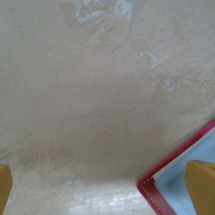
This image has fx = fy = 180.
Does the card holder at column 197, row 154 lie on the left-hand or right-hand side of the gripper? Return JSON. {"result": "right"}
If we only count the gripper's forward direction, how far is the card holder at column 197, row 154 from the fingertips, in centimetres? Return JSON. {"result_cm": 2.4}
